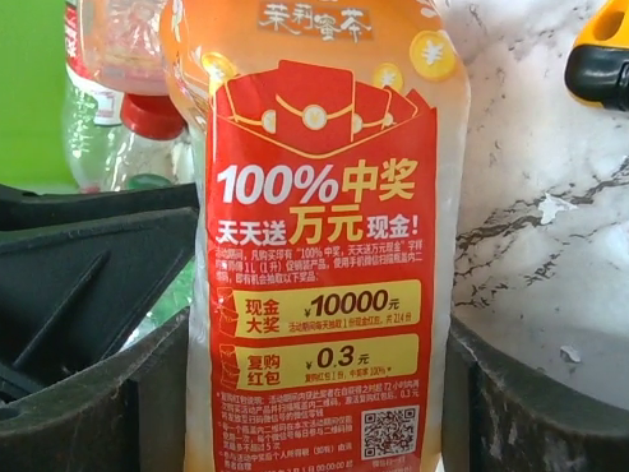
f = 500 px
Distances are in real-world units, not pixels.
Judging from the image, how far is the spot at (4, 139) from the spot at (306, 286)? 46 cm
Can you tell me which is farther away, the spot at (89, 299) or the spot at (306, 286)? the spot at (89, 299)
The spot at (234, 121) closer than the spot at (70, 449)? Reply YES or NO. NO
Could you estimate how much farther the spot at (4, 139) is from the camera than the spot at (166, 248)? 28 cm
